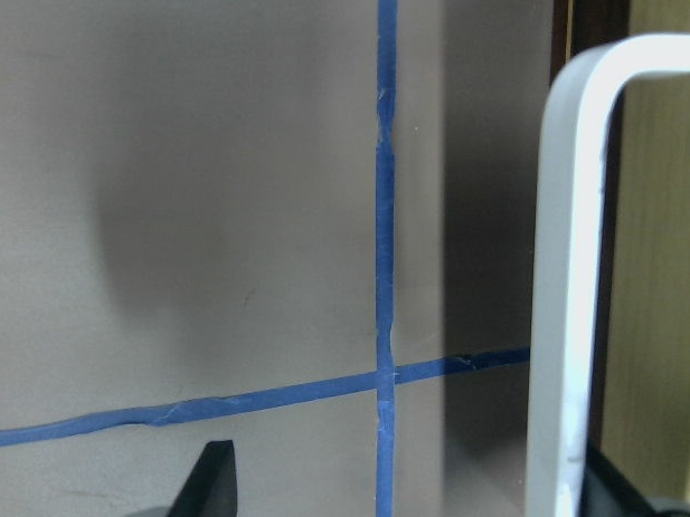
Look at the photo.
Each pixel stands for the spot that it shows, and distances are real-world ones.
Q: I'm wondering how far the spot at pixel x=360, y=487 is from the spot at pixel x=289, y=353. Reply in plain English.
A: Roughly 9.2cm.
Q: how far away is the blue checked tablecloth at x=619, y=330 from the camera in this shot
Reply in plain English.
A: I can't see the blue checked tablecloth here.
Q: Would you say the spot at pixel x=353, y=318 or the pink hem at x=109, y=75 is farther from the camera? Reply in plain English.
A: This image doesn't seem to have a pink hem in it.
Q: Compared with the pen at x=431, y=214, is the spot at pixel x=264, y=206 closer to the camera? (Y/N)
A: I can't see the pen here.
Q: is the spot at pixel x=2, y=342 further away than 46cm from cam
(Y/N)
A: N
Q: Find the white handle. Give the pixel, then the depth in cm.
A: x=570, y=327, 13.5cm
